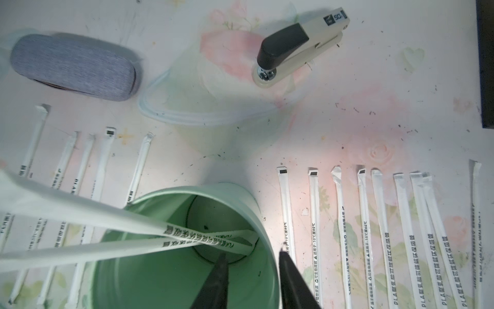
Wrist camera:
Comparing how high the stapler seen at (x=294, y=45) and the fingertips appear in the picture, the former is higher.
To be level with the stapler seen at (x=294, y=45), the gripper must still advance 192 mm.
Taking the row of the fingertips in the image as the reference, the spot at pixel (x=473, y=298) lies below it.
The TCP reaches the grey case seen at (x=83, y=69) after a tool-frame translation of 226 mm left, 86 mm up and 195 mm forward.
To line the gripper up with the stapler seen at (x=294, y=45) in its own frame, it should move 54 mm right and 111 mm up.
